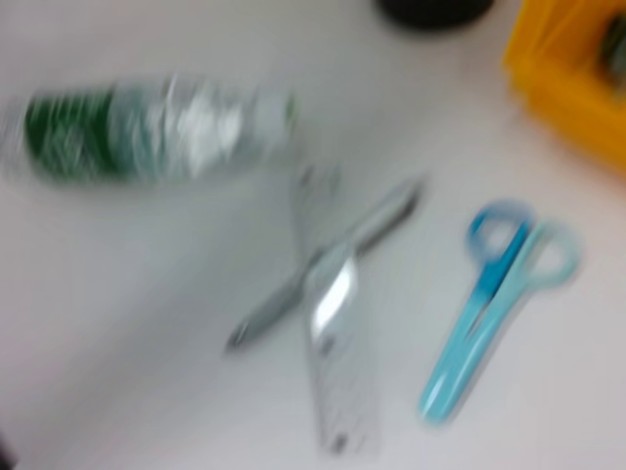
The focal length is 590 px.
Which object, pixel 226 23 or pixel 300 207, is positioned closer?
pixel 300 207

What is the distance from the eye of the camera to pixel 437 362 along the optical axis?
0.915 ft

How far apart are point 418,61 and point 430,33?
0.020 metres

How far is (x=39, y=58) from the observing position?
0.420m

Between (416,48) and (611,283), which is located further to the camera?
(416,48)

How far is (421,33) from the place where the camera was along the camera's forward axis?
354 millimetres

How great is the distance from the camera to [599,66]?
1.053ft

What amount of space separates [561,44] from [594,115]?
0.039 meters

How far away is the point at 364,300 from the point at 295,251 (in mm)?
47

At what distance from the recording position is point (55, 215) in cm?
36.7

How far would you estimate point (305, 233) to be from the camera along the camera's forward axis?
1.051ft

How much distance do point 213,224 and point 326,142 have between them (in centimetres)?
8.0

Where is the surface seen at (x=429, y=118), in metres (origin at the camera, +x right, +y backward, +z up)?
(0.062, -0.332, 0.066)

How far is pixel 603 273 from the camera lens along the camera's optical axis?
28.1cm

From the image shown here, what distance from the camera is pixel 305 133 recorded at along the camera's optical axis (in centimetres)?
34.7

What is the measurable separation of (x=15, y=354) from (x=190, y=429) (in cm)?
11.9

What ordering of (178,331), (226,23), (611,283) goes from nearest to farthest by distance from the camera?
1. (611,283)
2. (178,331)
3. (226,23)

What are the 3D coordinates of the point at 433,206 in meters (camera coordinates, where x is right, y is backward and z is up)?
(0.060, -0.312, 0.016)

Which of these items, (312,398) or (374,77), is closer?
(312,398)

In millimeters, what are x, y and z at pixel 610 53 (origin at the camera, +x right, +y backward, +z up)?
(154, -315, 97)

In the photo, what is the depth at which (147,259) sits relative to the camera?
340 millimetres

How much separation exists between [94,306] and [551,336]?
0.796ft

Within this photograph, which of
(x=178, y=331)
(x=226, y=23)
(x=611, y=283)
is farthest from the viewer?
(x=226, y=23)
